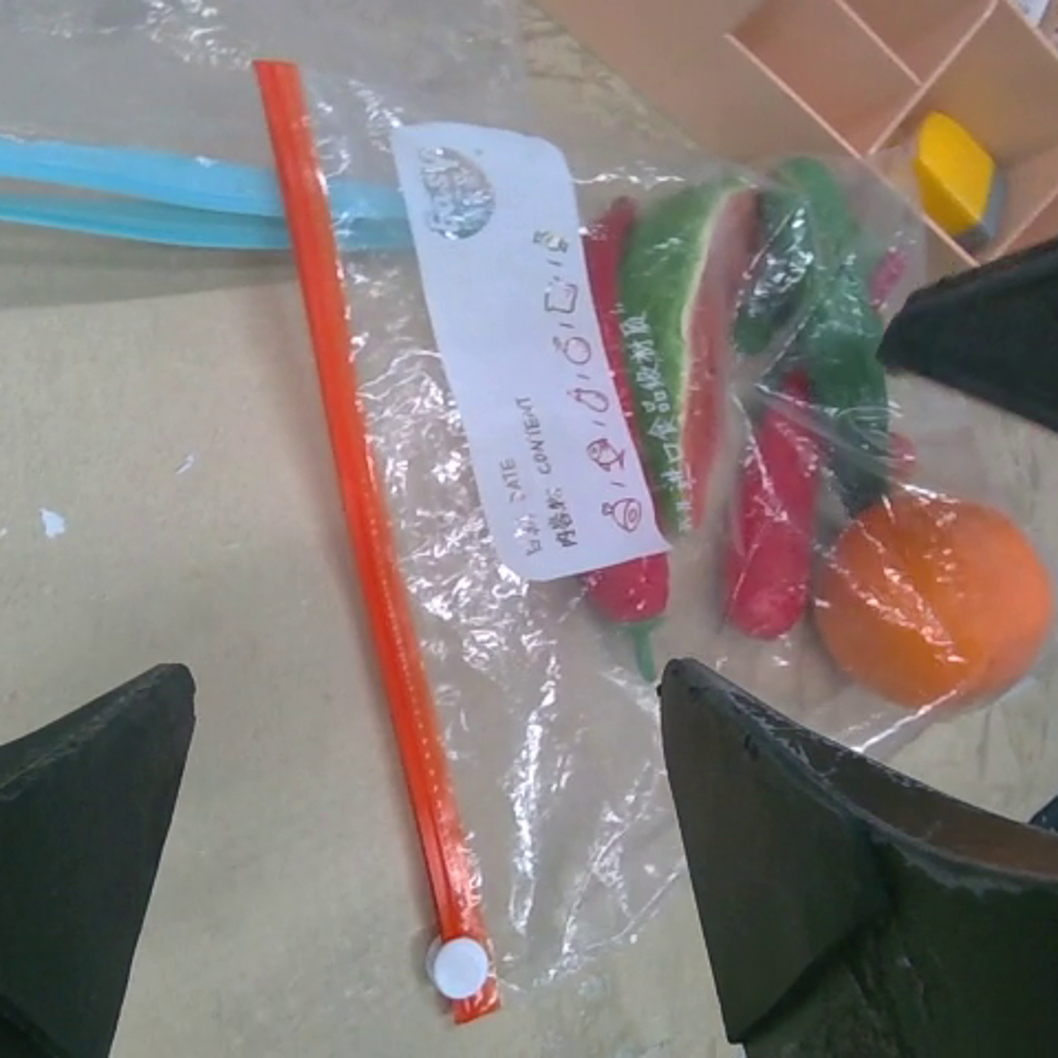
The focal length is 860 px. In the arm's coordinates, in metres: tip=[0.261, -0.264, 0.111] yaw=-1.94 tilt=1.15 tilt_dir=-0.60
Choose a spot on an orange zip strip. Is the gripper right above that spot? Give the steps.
Orange zip strip: at (281, 87)
Spot straight below the gripper: (268, 711)
Offset right in the image ≈ -0.019 m
Offset up in the image ≈ 0.164 m
Image right, in the arm's axes = (cos(yaw), sin(yaw)) = (cos(-1.94), sin(-1.94)) = (-0.361, -0.933)
Image up, in the arm's axes = (-sin(yaw), cos(yaw)) = (0.933, -0.361)
Move = offset right × image right + offset up × image up = -0.019 × (-0.361, -0.933) + 0.164 × (0.933, -0.361) = (0.160, -0.041) m
New position = tip + move = (0.261, -0.264) + (0.160, -0.041) = (0.421, -0.305) m
Distance to move = √(0.160² + (-0.041)²) = 0.165 m
Lined up (within 0.02 m)? 0.165 ≥ 0.02, so no
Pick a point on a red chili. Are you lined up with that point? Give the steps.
Red chili: at (776, 490)
Spot straight below the gripper: (268, 711)
Offset right in the image ≈ 0.170 m
Offset up in the image ≈ 0.081 m
Image right, in the arm's axes = (cos(yaw), sin(yaw)) = (cos(-1.94), sin(-1.94)) = (-0.361, -0.933)
Image up, in the arm's axes = (-sin(yaw), cos(yaw)) = (0.933, -0.361)
Move = offset right × image right + offset up × image up = 0.170 × (-0.361, -0.933) + 0.081 × (0.933, -0.361) = (0.014, -0.188) m
New position = tip + move = (0.261, -0.264) + (0.014, -0.188) = (0.275, -0.452) m
Distance to move = √(0.014² + (-0.188)²) = 0.189 m
Lined up (within 0.02 m)? 0.189 ≥ 0.02, so no
